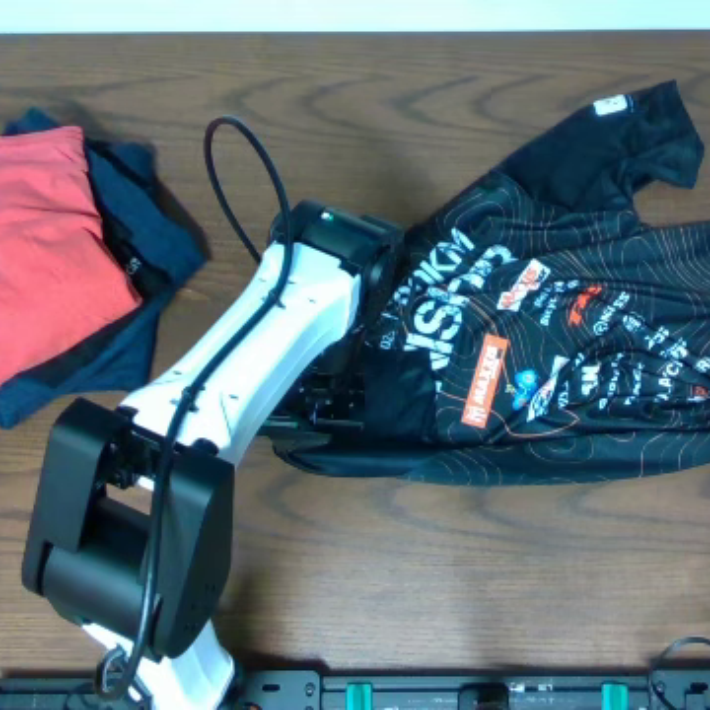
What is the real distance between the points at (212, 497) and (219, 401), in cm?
6.3
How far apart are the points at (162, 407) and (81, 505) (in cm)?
6.3
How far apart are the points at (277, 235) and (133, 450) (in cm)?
18.1
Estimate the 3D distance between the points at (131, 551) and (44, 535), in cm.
4.5
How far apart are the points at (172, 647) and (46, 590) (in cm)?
7.5
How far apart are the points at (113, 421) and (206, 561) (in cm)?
8.7
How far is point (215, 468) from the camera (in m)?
0.448
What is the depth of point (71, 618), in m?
0.502
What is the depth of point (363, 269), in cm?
58.7
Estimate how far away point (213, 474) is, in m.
0.445
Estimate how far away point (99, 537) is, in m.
0.477
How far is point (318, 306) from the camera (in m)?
0.555
